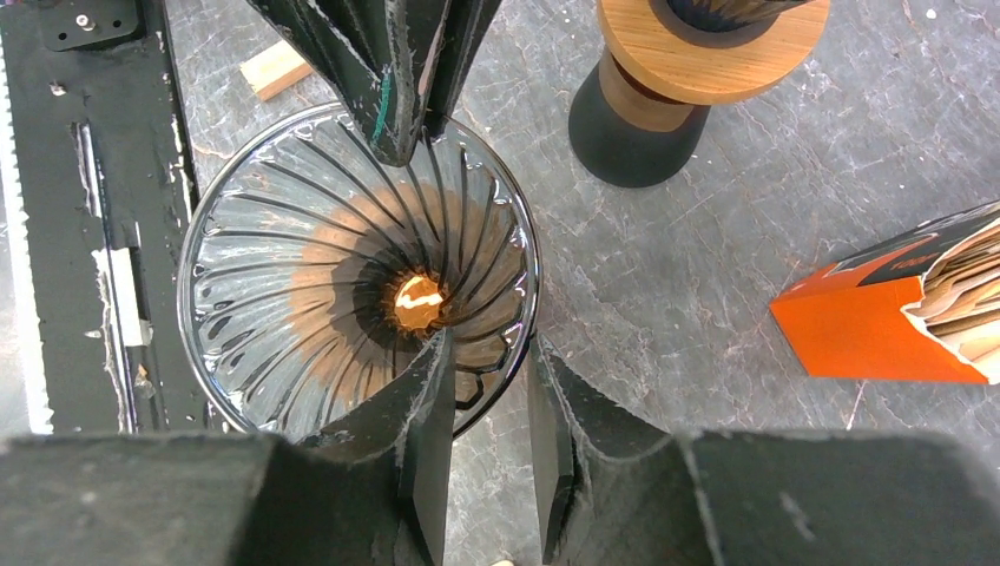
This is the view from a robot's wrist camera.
* **the round wooden collar @ <699, 67> lateral offset from jaws:** right by 8.7 cm
* **the orange box @ <855, 336> from gripper fingertips:** 22.4 cm
* **the round wooden collar @ <699, 67> camera distance:** 21.5 cm
